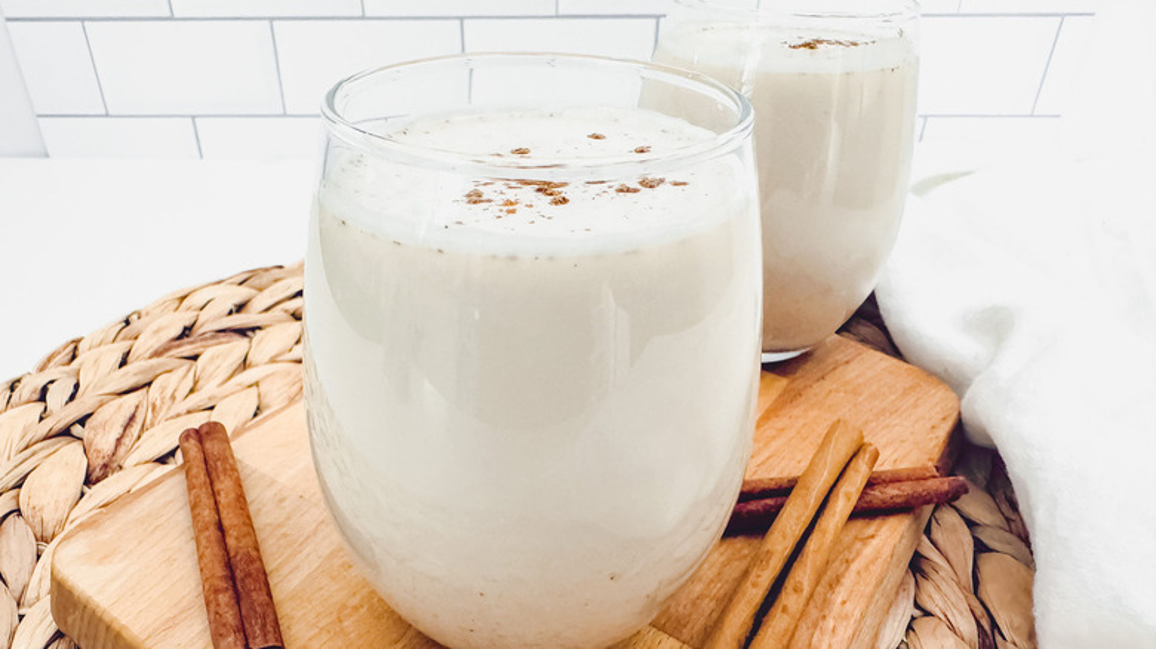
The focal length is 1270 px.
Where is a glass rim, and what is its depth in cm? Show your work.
Pixel: (553, 165)
Endpoints: (322, 120), (752, 123)
Apparent size = sqrt((752 - 322)**2 + (123 - 120)**2) = 430 px
True size ~ 6.9 cm
Distance = focal length * true size / apparent size = 1270 * 6.9 / 430 = 20.4 cm
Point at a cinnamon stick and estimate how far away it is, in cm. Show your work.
Pixel: (866, 501)
Endpoints: (726, 525), (967, 486)
Apparent size = sqrt((967 - 726)**2 + (525 - 486)**2) = 244 px
True size ~ 5.5 cm
Distance = focal length * true size / apparent size = 1270 * 5.5 / 244 = 28.6 cm
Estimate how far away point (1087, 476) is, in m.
0.284
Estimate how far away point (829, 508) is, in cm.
27.6
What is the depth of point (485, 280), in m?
0.199
